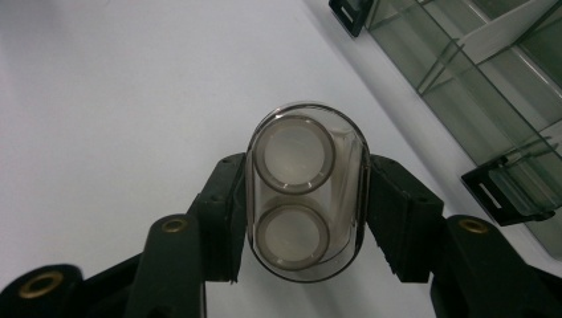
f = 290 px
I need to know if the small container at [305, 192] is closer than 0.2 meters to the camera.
Yes.
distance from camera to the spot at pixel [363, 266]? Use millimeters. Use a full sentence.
Relative to the camera, the spot at pixel [363, 266] sits at a depth of 127 millimeters.
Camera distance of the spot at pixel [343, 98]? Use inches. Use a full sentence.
The camera is separated from the spot at pixel [343, 98] by 6.0 inches.
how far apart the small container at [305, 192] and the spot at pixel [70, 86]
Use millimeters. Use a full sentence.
Measured point to point, the small container at [305, 192] and the spot at pixel [70, 86] are 161 millimeters apart.
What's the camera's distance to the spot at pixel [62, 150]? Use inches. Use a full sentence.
The camera sees the spot at pixel [62, 150] at a depth of 6.0 inches.
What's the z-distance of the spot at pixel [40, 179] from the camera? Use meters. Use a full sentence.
The spot at pixel [40, 179] appears at a camera distance of 0.148 meters.
